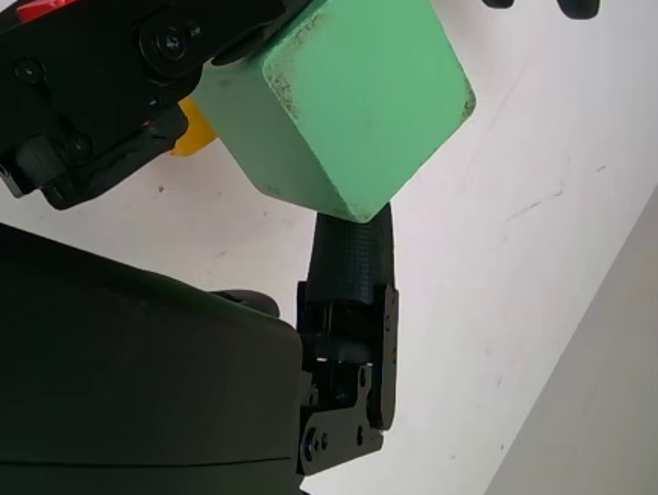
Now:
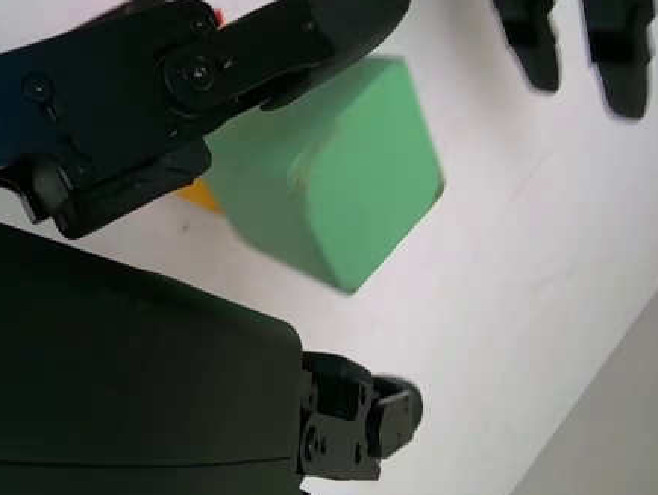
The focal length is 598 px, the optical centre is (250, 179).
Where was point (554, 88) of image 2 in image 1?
[510, 2]
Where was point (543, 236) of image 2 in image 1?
[527, 153]
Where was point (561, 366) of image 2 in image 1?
[563, 280]
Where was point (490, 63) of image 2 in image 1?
out of view
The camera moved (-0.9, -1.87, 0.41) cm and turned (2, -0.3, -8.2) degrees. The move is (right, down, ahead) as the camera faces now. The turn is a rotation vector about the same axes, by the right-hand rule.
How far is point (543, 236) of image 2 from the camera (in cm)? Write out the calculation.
Same point in image 1: (527, 153)
Lens distortion: small
Corrected for the turn = (527, 153) rotated by (-2, 0.3, 8.2) degrees = (530, 214)
Parallax in y = 214 - 236 = -22 px
Pixels from centre = 214 - 179 = 35 px
Depth = (focal length × move down - pixels from centre × move ahead) / parallax = (598 × (-1.87) - 35 × 0.41) / (-22) = (-1118.26 - 14.35) / (-22) = -1132.61 / (-22) = 51.5 cm
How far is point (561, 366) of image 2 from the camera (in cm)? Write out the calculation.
Same point in image 1: (563, 280)
Lens distortion: small
Corrected for the turn = (563, 280) rotated by (-2, 0.3, 8.2) degrees = (550, 346)
Parallax in y = 346 - 366 = -20 px
Pixels from centre = 346 - 179 = 167 px
Depth = (focal length × move down - pixels from centre × move ahead) / parallax = (598 × (-1.87) - 167 × 0.41) / (-20) = (-1118.26 - 68.47) / (-20) = -1186.73 / (-20) = 59.3 cm
